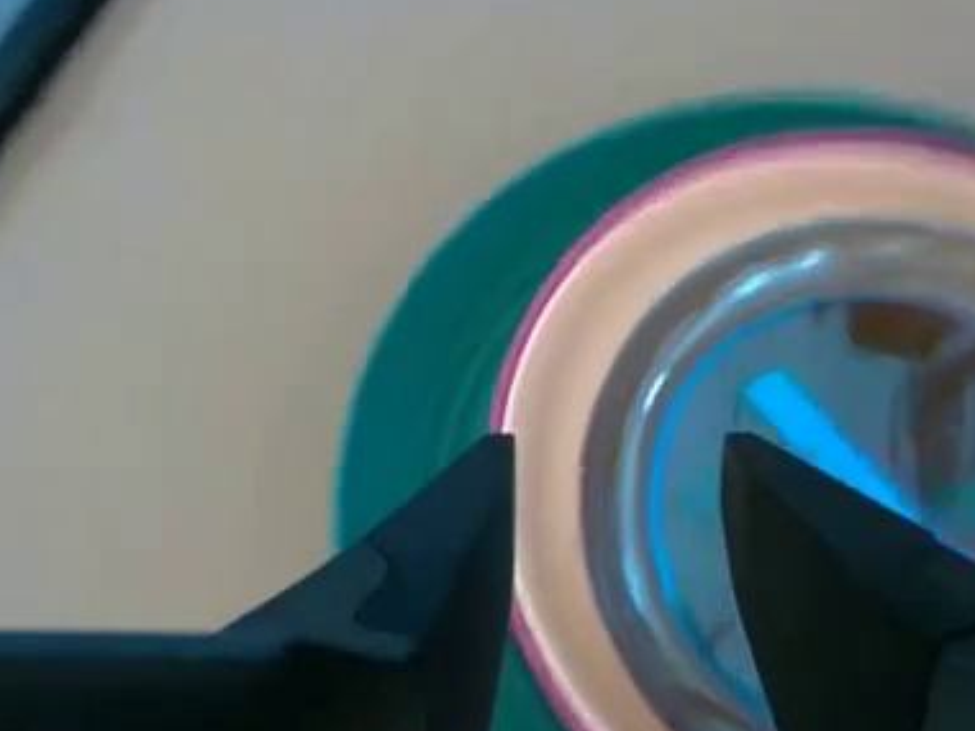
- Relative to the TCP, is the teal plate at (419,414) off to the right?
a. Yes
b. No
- b
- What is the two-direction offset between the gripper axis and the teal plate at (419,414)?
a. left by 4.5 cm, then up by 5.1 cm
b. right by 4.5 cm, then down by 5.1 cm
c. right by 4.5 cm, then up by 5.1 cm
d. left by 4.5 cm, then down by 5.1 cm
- d
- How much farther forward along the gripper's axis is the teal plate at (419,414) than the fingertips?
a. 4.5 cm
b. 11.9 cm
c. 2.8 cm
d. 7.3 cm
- b
